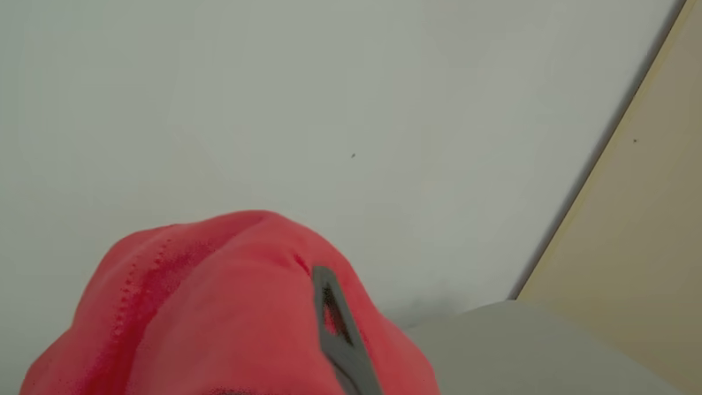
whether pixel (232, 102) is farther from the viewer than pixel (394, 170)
No
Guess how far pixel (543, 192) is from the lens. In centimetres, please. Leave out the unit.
80.2
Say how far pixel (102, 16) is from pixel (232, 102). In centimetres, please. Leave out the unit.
11.3
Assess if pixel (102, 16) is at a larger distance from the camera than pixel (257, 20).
No
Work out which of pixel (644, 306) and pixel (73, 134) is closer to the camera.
pixel (73, 134)
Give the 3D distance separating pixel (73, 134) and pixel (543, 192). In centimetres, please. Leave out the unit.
73.7
